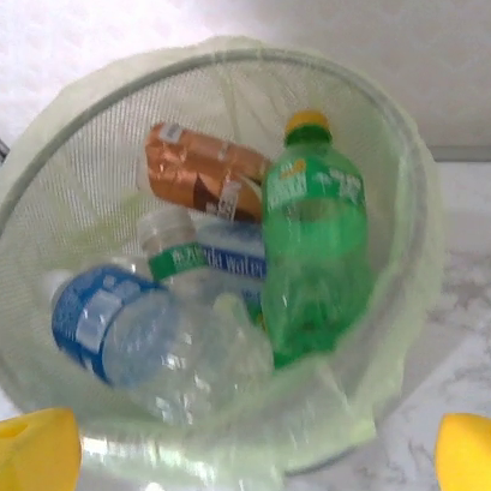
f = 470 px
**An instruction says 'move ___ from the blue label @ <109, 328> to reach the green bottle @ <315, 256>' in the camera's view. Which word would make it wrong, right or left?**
Left.

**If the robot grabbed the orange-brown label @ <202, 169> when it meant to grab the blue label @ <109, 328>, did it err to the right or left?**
Right.

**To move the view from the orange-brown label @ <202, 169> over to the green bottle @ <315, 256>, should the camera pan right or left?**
Right.

